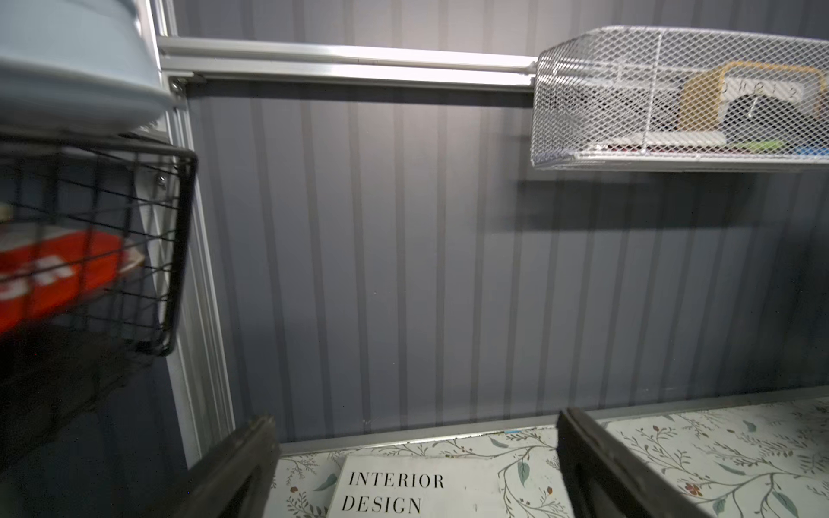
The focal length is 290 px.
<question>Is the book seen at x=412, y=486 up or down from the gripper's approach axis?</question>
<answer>down</answer>
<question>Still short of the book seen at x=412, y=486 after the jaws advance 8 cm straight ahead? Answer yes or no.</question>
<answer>yes</answer>
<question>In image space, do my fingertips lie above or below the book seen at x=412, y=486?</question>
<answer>above</answer>
